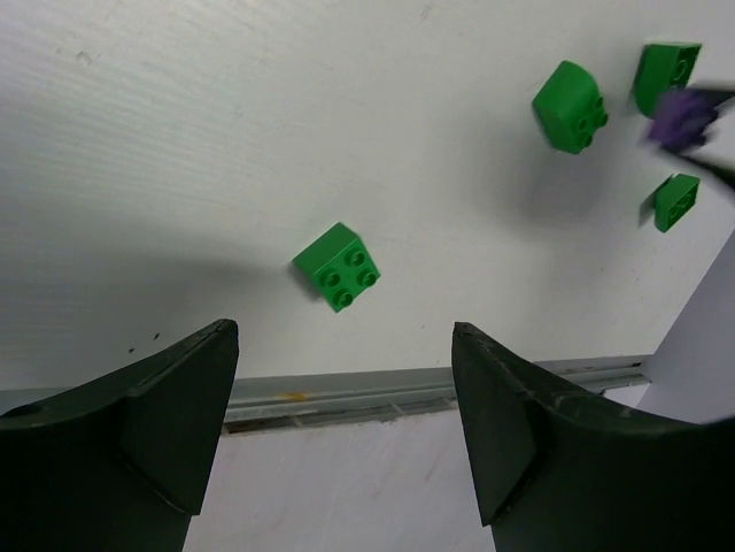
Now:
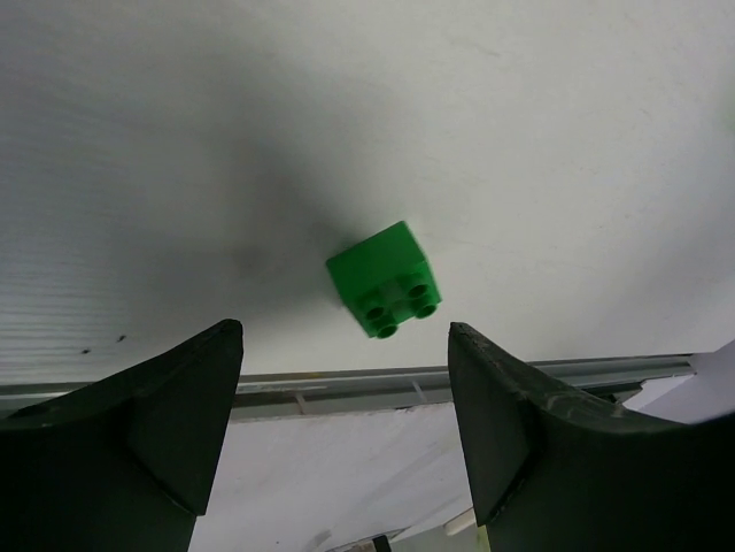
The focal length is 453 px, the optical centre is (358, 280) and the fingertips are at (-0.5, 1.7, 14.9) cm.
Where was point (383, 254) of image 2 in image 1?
[331, 246]
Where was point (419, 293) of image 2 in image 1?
[361, 262]
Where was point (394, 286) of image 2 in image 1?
[344, 264]
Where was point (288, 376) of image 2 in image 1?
[282, 397]
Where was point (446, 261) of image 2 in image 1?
[380, 256]
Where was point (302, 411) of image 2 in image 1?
[299, 426]
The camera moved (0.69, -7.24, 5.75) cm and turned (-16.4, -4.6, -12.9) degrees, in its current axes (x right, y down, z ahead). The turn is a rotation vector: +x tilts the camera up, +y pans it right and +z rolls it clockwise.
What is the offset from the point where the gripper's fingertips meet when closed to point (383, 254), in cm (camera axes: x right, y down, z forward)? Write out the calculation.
In image 1: (331, 246)
Lens distortion: small
Without the rotation = (331, 246) rotated by (16.4, 4.6, 12.9) degrees = (391, 109)
Shift in y = 109 - 254 = -145 px
Pixels from centre = 109 - 280 = -171 px
Depth = (focal length * move down - pixels from centre * move ahead) / shift = (453 * (-7.24) - (-171) * 5.75) / (-145) = (-3279.72 - (-983.25)) / (-145) = -2296.47 / (-145) = 15.8 cm
Right of the camera = (x - centre x) * depth / focal length = (383 - 358) * 15.8 / 453 = 0.9 cm
Down from the camera = (y - centre y) * depth / focal length = (254 - 280) * 15.8 / 453 = -0.9 cm
Offset = (right, down, depth) - fingertips = (0.9, -0.9, 15.8) - (-0.5, 1.7, 14.9) = (1.4, -2.6, 0.9) cm
Would the fingertips close on that exact spot? no
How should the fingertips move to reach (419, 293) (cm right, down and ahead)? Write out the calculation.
In image 1: (361, 262)
Lens distortion: small
Without the rotation = (361, 262) rotated by (16.4, 4.6, 12.9) degrees = (418, 133)
Shift in y = 133 - 293 = -160 px
Pixels from centre = 133 - 280 = -147 px
Depth = (focal length * move down - pixels from centre * move ahead) / shift = (453 * (-7.24) - (-147) * 5.75) / (-160) = (-3279.72 - (-845.25)) / (-160) = -2434.47 / (-160) = 15.2 cm
Right of the camera = (x - centre x) * depth / focal length = (419 - 358) * 15.2 / 453 = 2.0 cm
Down from the camera = (y - centre y) * depth / focal length = (293 - 280) * 15.2 / 453 = 0.4 cm
Offset = (right, down, depth) - fingertips = (2.0, 0.4, 15.2) - (-0.5, 1.7, 14.9) = (2.5, -1.3, 0.3) cm
Would the fingertips close on that exact spot? maybe
